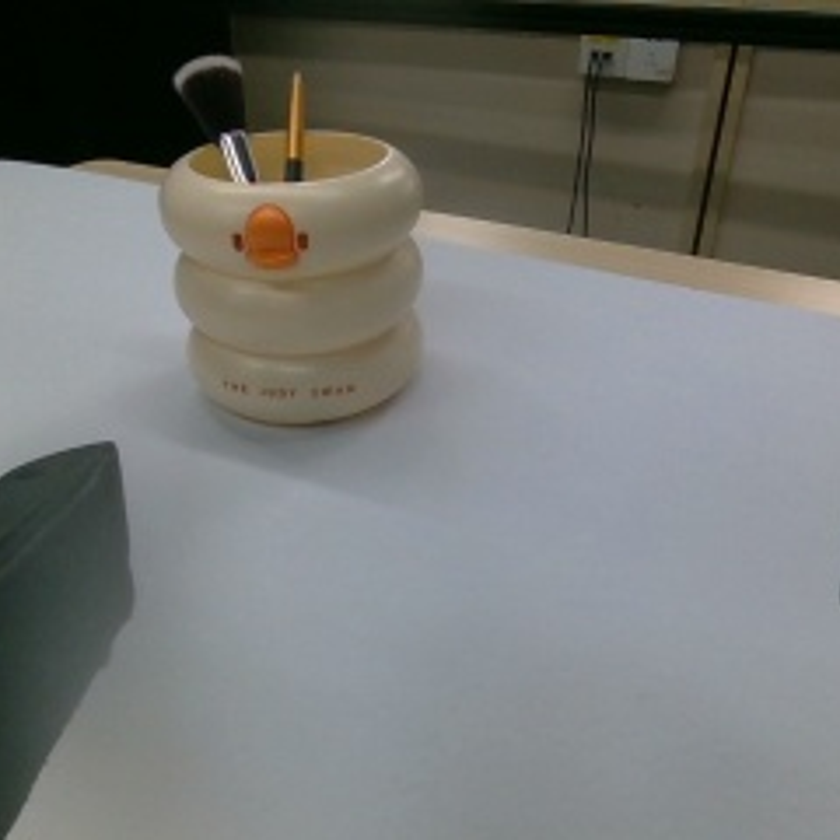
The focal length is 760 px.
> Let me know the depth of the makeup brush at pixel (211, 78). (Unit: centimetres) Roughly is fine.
The distance from the camera to the makeup brush at pixel (211, 78) is 30 cm.
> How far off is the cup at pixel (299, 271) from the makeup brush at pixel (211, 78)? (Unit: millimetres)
The estimated distance from the cup at pixel (299, 271) to the makeup brush at pixel (211, 78) is 97 mm.
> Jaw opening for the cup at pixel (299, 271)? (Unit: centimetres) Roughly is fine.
For the cup at pixel (299, 271), the width is 10 cm.
